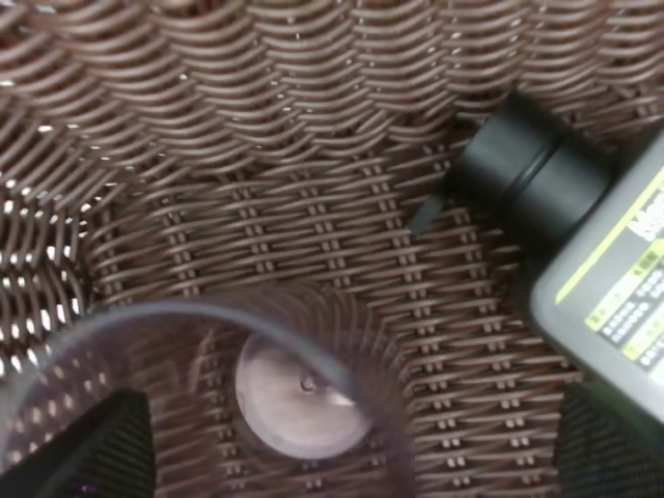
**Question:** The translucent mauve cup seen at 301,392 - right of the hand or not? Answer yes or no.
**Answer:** No.

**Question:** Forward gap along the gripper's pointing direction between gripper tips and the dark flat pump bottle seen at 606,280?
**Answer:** 2.8cm.

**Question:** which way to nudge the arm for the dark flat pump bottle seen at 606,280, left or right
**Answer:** Right.

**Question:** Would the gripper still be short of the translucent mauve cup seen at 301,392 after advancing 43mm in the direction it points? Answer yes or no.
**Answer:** Yes.

